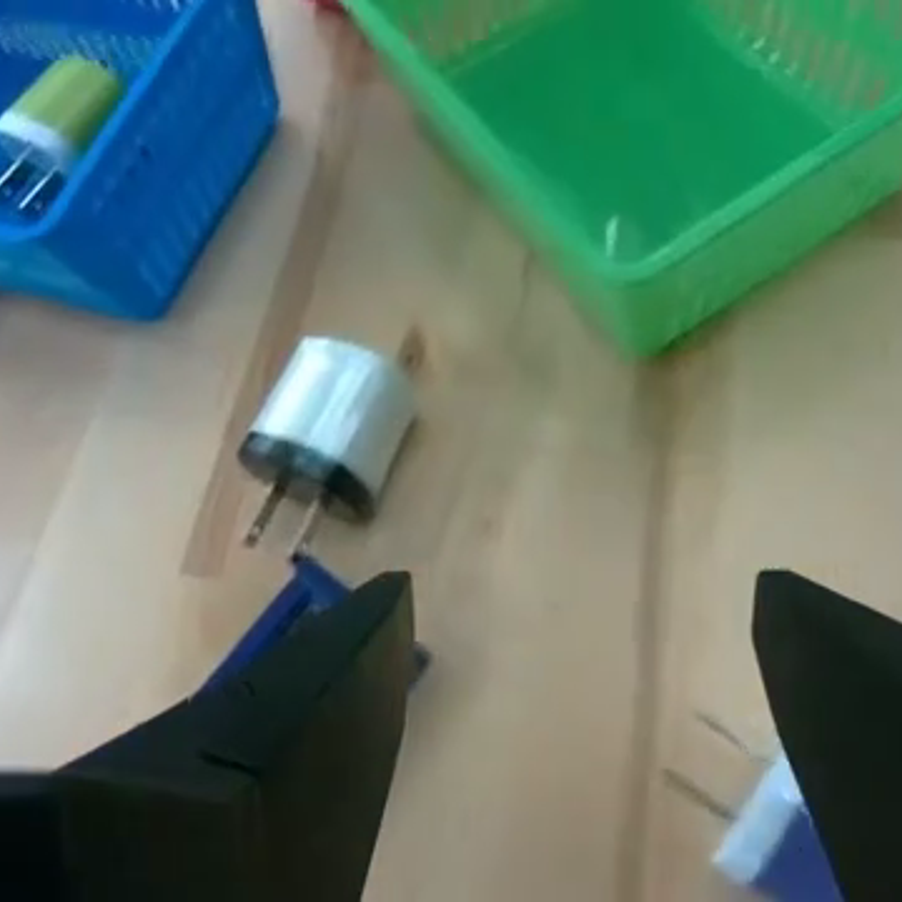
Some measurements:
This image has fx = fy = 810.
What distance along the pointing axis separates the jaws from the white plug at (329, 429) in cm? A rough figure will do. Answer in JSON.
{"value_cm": 7}
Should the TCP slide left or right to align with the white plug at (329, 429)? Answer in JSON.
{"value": "left"}
